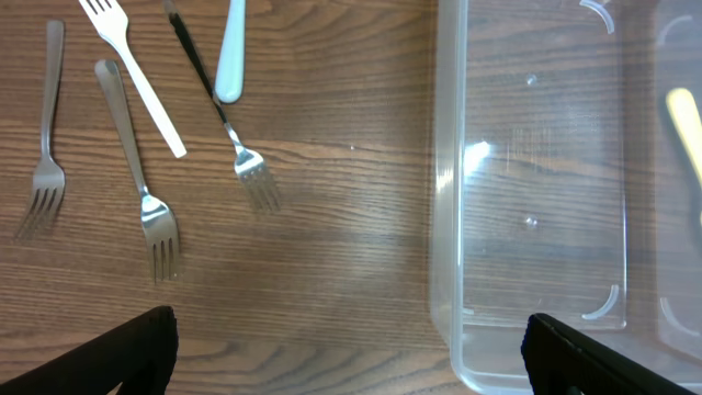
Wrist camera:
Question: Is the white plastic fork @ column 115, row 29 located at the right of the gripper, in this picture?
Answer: no

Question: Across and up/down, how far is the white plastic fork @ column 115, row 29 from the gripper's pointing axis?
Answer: left by 197 mm / up by 70 mm

